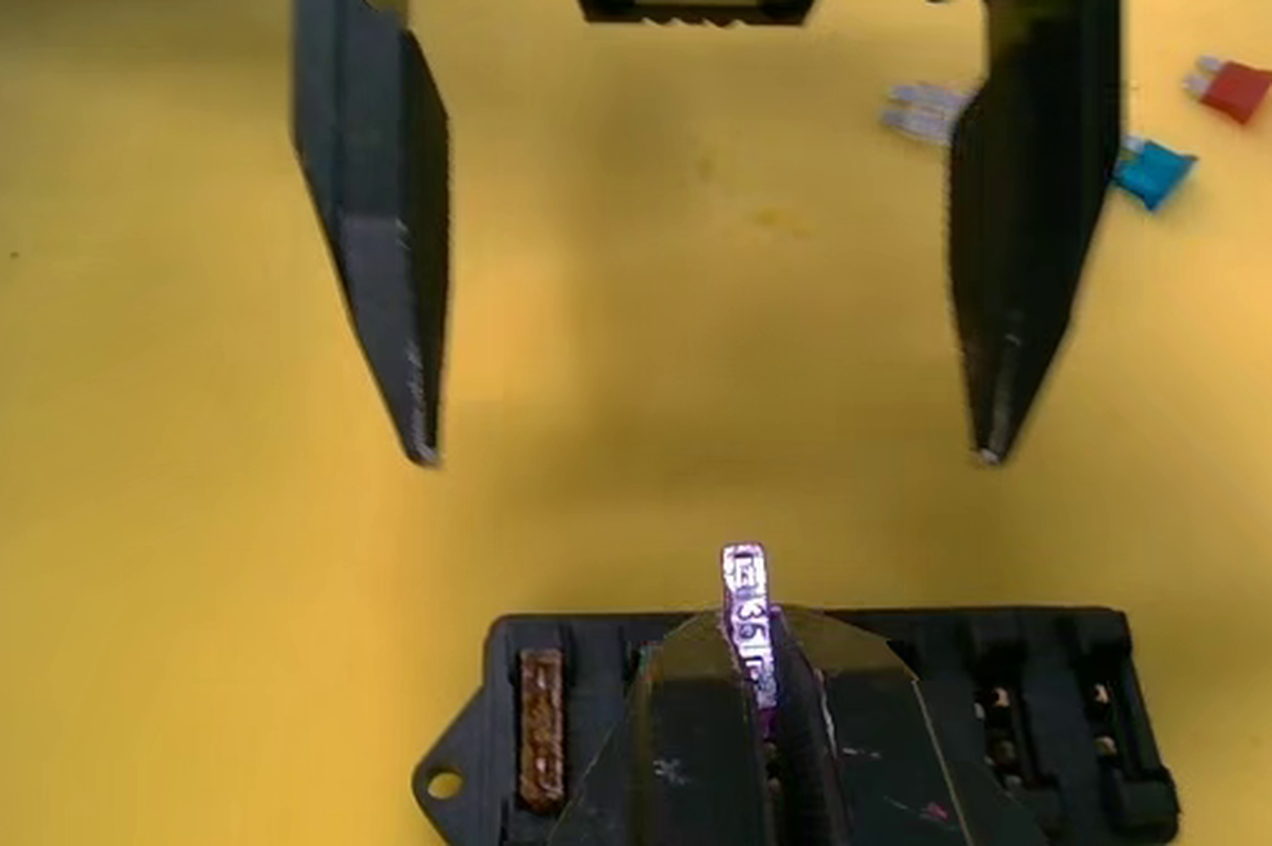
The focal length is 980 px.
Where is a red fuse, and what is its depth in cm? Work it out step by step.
Pixel: (1228, 86)
Endpoints: (1197, 64), (1261, 99)
Apparent span = √((1261 − 1197)² + (99 − 64)²) = 73 px
Real span ≈ 1.6 cm
Distance = focal length × real span / apparent span = 980 × 1.6 / 73 = 21.5 cm
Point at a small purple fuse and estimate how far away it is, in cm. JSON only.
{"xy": [749, 586], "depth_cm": 11.1}
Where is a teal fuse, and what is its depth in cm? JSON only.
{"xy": [1150, 171], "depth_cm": 20.1}
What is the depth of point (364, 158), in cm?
10.8
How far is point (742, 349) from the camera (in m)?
0.18
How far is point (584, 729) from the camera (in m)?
0.12
